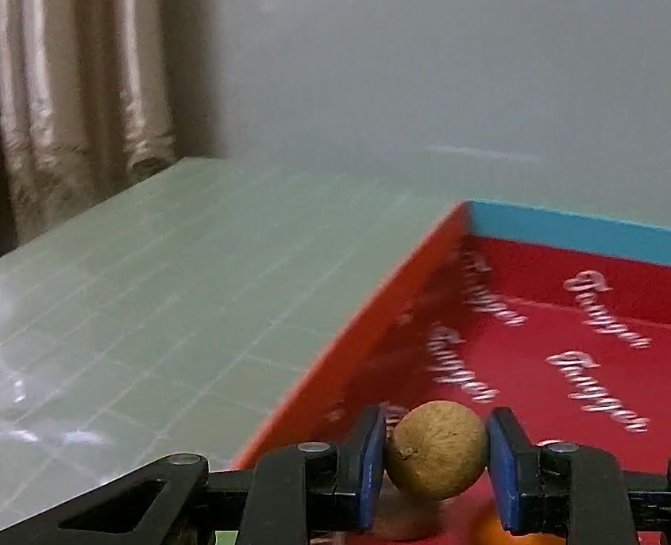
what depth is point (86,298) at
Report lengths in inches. 13.5 in
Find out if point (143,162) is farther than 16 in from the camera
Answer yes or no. yes
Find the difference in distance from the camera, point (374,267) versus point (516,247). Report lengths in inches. 2.4 in
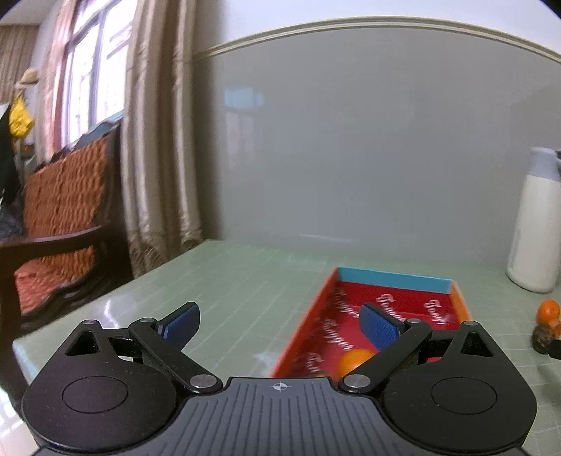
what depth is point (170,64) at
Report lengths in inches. 20.6 in
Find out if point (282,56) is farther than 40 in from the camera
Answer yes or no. no
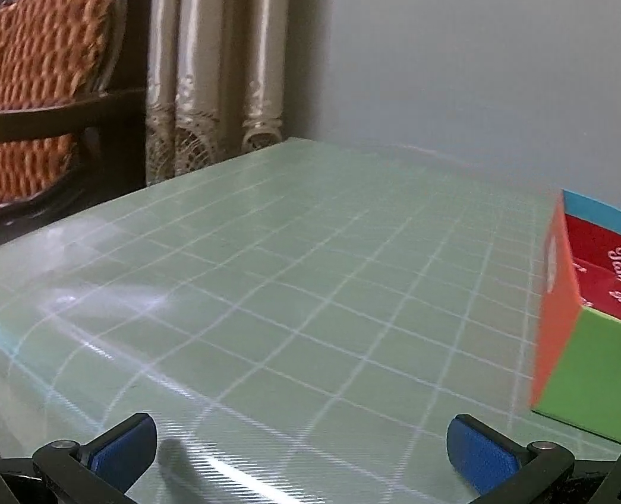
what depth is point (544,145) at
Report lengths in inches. 20.3 in
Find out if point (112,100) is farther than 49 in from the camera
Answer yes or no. no
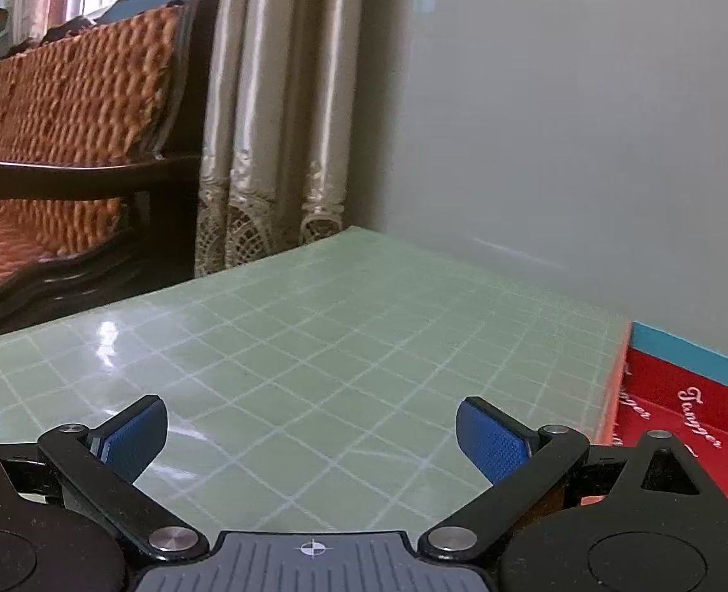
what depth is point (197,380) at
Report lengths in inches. 10.4 in
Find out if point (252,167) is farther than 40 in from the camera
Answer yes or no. no
